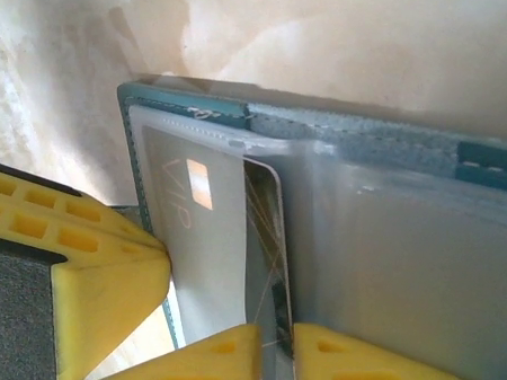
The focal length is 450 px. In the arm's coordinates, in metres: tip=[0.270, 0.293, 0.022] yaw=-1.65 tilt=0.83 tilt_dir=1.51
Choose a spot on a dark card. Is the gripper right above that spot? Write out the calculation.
Dark card: at (266, 241)
Spot straight below the gripper: (288, 337)
Error right in the picture ≈ -0.008 m
Error up in the picture ≈ 0.020 m
Picture right, in the arm's axes = (cos(yaw), sin(yaw)) = (cos(-1.65), sin(-1.65)) = (-0.079, -0.997)
Picture up, in the arm's axes = (-sin(yaw), cos(yaw)) = (0.997, -0.079)
Move = error right × picture right + error up × picture up = -0.008 × (-0.079, -0.997) + 0.020 × (0.997, -0.079) = (0.021, 0.006) m
Goal = tip + move = (0.270, 0.293) + (0.021, 0.006) = (0.291, 0.299) m
Distance to move = √(0.021² + 0.006²) = 0.022 m
Lined up (within 0.02 m)? 0.022 ≥ 0.02, so no
